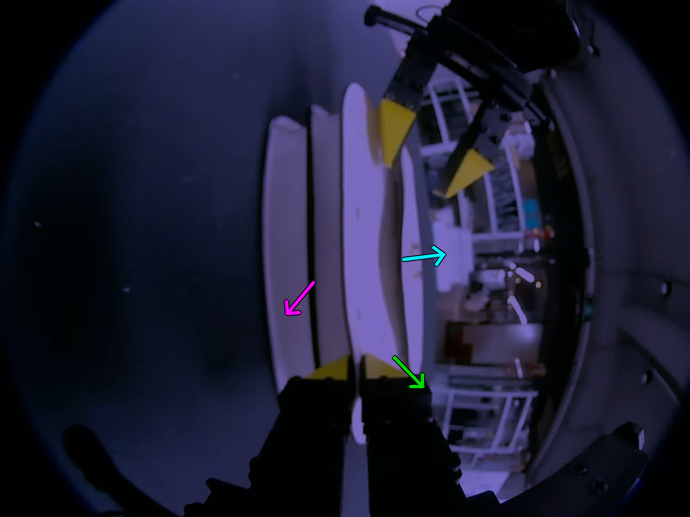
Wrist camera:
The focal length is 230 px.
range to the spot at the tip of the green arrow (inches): 3
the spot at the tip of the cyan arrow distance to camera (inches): 65
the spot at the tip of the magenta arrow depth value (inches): 5
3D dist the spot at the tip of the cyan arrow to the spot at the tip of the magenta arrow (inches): 67
